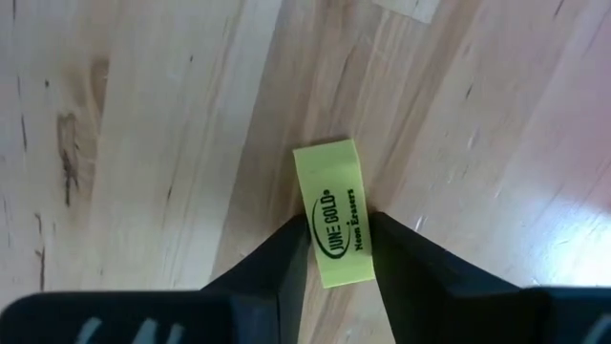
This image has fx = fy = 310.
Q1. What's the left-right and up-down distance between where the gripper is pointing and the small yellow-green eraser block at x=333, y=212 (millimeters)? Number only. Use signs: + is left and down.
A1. (+4, -14)

